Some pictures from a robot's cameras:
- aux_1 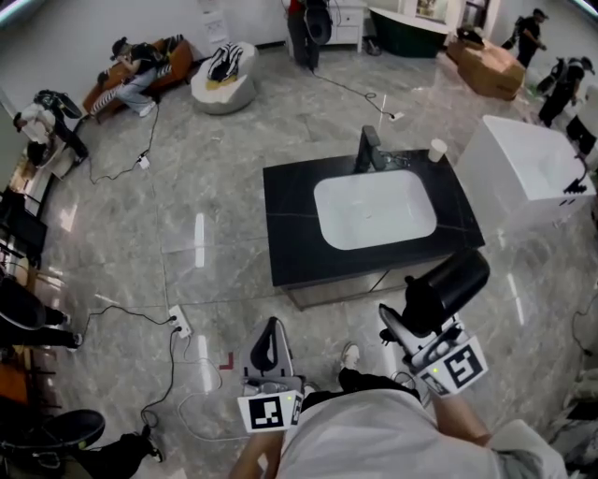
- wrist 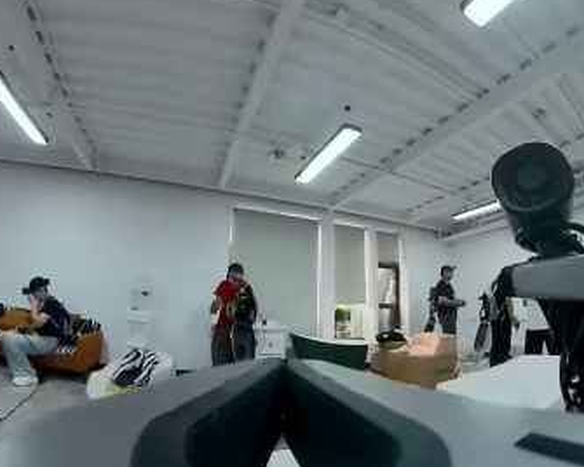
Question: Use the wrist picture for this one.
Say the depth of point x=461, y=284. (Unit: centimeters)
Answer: 495

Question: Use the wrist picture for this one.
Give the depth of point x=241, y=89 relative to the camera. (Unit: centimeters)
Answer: 207

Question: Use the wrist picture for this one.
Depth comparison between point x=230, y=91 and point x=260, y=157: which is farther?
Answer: point x=260, y=157

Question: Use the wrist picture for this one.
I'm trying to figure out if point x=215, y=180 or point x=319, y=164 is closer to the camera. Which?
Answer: point x=319, y=164

